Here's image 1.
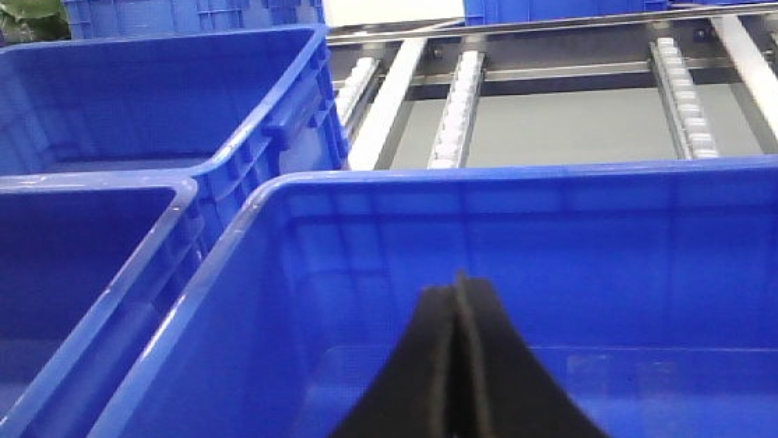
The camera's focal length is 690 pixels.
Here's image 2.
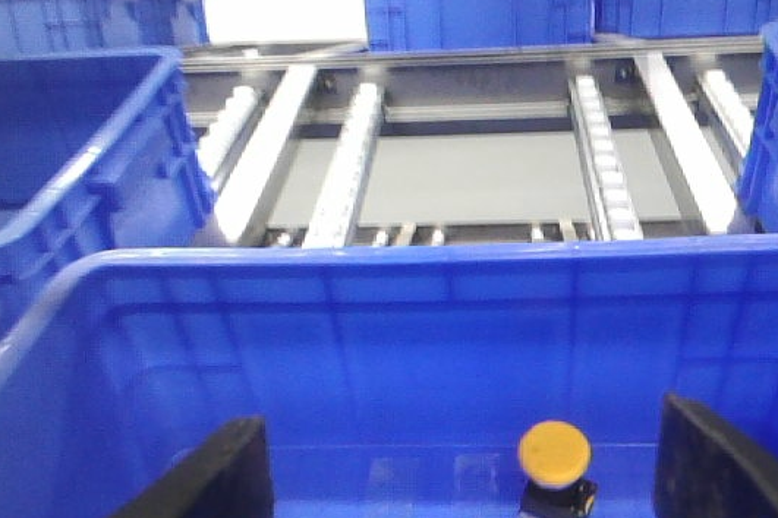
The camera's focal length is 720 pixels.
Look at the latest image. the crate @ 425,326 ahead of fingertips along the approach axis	11.2 inches
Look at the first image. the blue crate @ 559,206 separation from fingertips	14.0 inches
